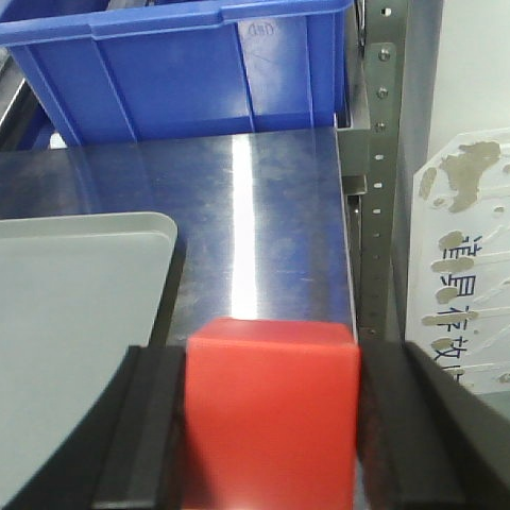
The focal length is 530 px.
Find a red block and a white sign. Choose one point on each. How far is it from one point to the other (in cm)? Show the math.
Red block: pixel (272, 408), depth ≈ 10.0 cm
White sign: pixel (493, 256), depth ≈ 95.5 cm
Gap in the image plane ≈ 40.0 cm
Depth gap = 95.5 − 10.0 = 85.5 cm
Total distance = √(gap in the image plane² + depth gap²) = √(40.0² + 85.5²) = 94.4 cm
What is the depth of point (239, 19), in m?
0.482
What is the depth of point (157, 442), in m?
0.084
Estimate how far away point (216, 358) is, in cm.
10.0
